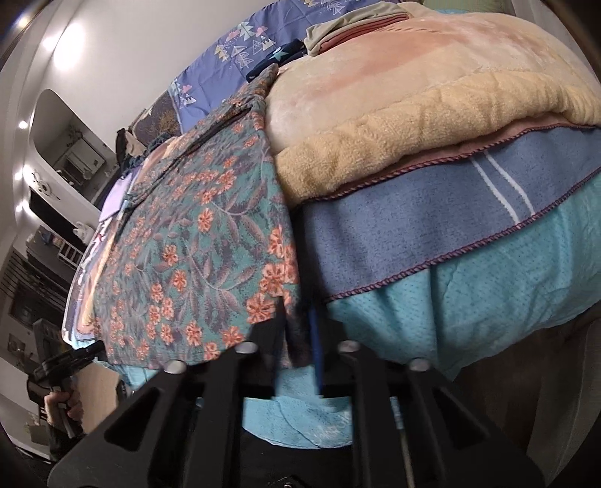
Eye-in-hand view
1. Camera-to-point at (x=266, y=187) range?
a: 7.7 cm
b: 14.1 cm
b
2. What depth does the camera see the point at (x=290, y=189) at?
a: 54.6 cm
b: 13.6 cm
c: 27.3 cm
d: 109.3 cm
b
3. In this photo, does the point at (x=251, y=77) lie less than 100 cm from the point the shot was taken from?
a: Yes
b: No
a
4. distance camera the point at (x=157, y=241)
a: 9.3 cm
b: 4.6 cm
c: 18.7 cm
c
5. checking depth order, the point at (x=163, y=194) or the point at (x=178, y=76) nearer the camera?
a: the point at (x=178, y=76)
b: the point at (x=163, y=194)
b
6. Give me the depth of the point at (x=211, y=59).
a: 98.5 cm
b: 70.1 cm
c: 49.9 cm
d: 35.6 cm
a
